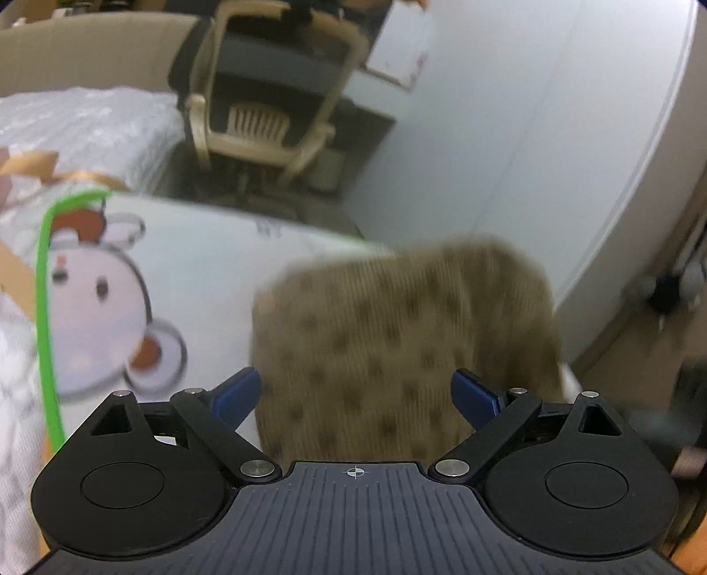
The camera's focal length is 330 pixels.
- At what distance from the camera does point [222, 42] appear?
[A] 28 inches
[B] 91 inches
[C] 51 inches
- A
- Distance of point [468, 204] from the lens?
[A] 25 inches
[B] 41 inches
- B
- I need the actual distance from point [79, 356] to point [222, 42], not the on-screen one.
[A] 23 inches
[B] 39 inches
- B
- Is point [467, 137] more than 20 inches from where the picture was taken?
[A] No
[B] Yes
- B
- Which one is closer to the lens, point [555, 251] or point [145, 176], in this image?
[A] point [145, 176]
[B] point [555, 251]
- A
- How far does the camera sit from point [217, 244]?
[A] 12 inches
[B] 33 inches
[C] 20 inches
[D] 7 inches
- A
